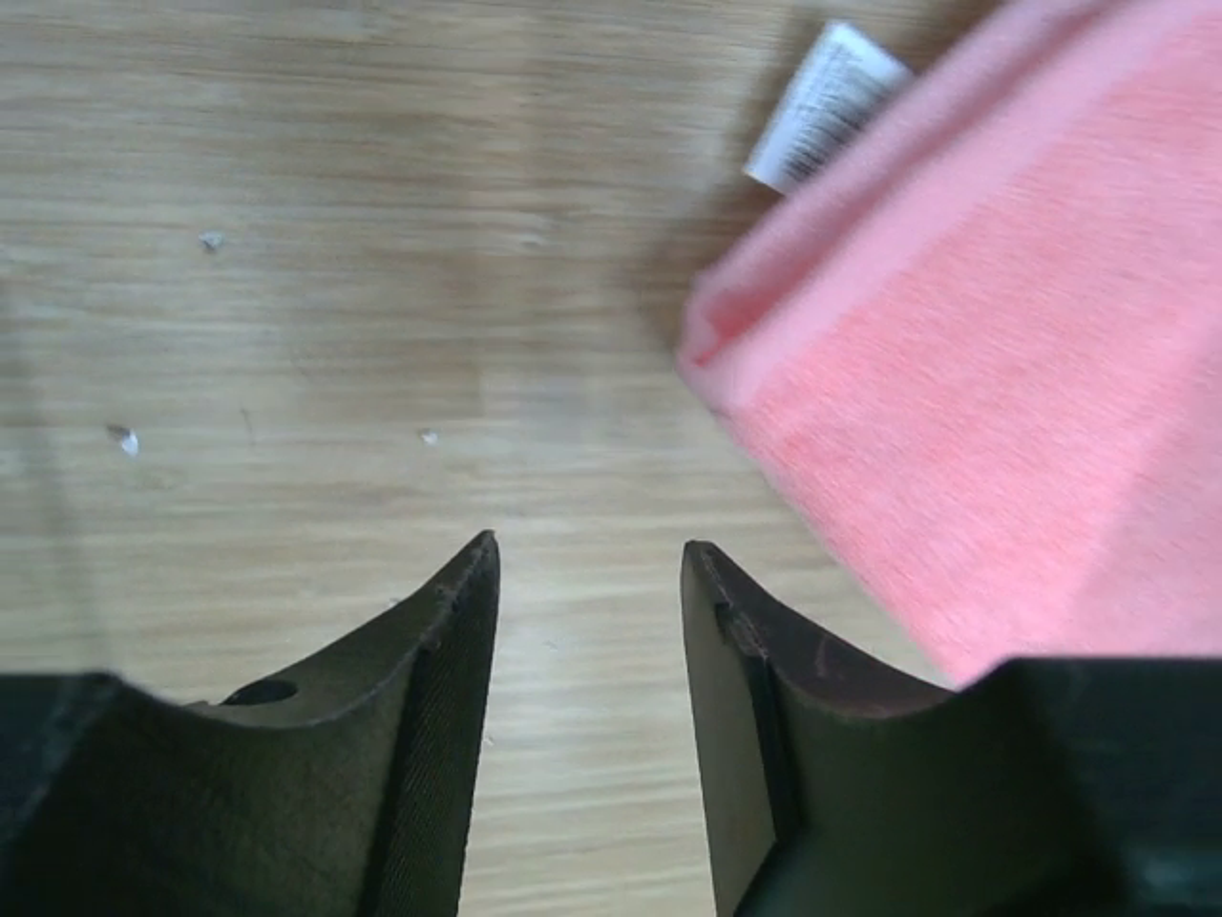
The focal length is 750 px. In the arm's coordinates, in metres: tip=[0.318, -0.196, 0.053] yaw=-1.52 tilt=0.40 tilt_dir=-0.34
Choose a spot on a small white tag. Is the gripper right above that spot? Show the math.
Small white tag: pixel (846, 77)
Where the gripper would land: (569, 455)
Error right in the image ≈ 0.057 m
Error up in the image ≈ 0.083 m
Image right, in the arm's axes = (cos(yaw), sin(yaw)) = (cos(-1.52), sin(-1.52)) = (0.051, -0.999)
Image up, in the arm's axes = (-sin(yaw), cos(yaw)) = (0.999, 0.051)
Move = error right · image right + error up · image up = 0.057 · (0.051, -0.999) + 0.083 · (0.999, 0.051) = (0.086, -0.053) m
Target = tip + move = (0.318, -0.196) + (0.086, -0.053) = (0.404, -0.249) m
Length of the move = √(0.086² + (-0.053)²) = 0.101 m
Lined up (within 0.02 m)? 0.101 ≥ 0.02, so no
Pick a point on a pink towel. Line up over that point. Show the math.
Pink towel: pixel (961, 344)
Where the gripper would land: (569, 455)
Error right in the image ≈ 0.086 m
Error up in the image ≈ 0.031 m
Image right, in the arm's axes = (cos(yaw), sin(yaw)) = (cos(-1.52), sin(-1.52)) = (0.051, -0.999)
Image up, in the arm's axes = (-sin(yaw), cos(yaw)) = (0.999, 0.051)
Move = error right · image right + error up · image up = 0.086 · (0.051, -0.999) + 0.031 · (0.999, 0.051) = (0.035, -0.084) m
Target = tip + move = (0.318, -0.196) + (0.035, -0.084) = (0.353, -0.280) m
Length of the move = √(0.035² + (-0.084)²) = 0.091 m
Lined up before the move (within 0.02 m)? 0.091 ≥ 0.02, so no
